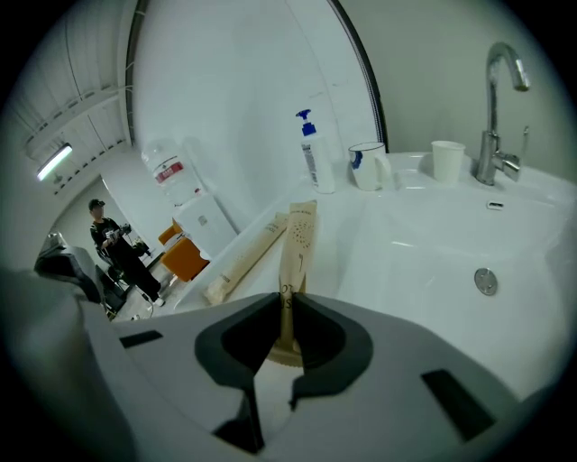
1. How much depth separates point (203, 287) from point (373, 208)?
About 5 centimetres
2. Is it point (326, 210) or point (374, 226) that's closer to the camera?
Point (374, 226)
3. Tell me the distance between the camera and point (295, 131).
About 37 centimetres
4. Tell me the distance from the viewpoint to point (338, 226).
About 23 centimetres
5. Between point (326, 210) and point (374, 226), what's the distance?
About 10 centimetres
